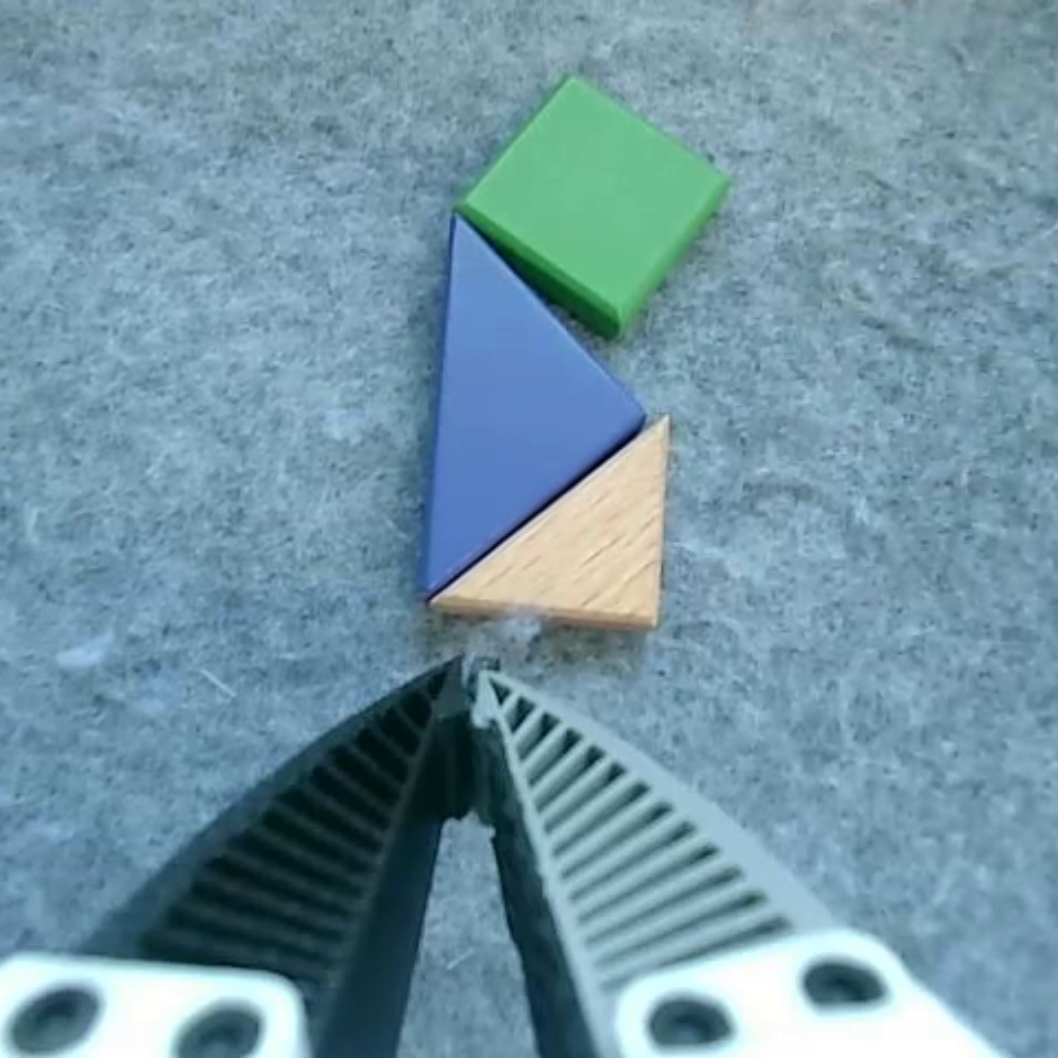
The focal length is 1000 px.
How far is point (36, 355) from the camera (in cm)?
15.7
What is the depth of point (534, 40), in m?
0.183
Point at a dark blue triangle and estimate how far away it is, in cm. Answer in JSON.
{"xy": [508, 419], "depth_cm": 15.9}
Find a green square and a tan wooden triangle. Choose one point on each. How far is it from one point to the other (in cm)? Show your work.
Green square: pixel (594, 197), depth: about 16.9 cm
Tan wooden triangle: pixel (589, 554), depth: about 15.4 cm
Difference in the image plane: about 6.0 cm
Depth difference = 16.9 - 15.4 = 1.5 cm
Total distance = sqrt(difference in the image plane^2 + depth difference^2) = sqrt(6.0^2 + 1.5^2) = 6.2 cm
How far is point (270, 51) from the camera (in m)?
0.176
